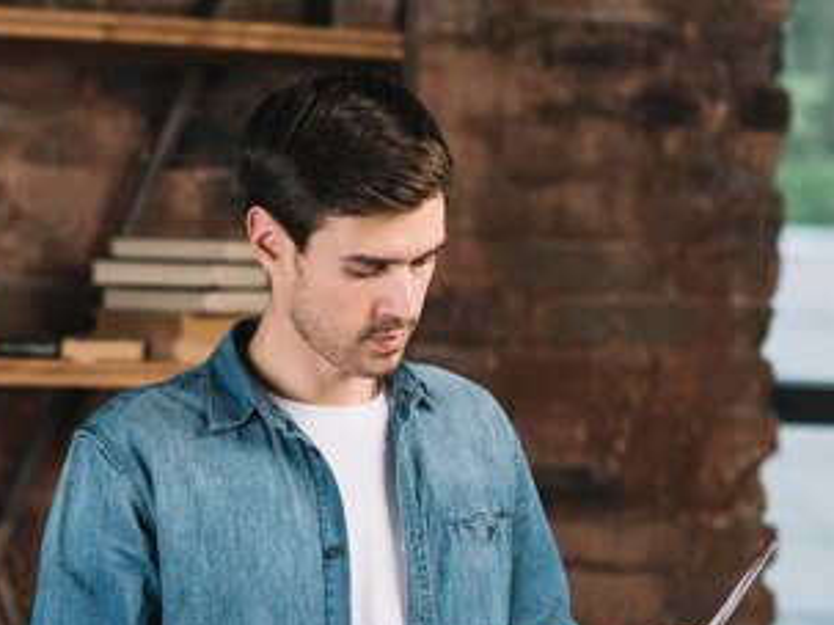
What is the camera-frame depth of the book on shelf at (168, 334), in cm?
355.3
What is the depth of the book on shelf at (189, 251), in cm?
358.0
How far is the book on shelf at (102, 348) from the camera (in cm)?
352.0
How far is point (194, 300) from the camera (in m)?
3.583
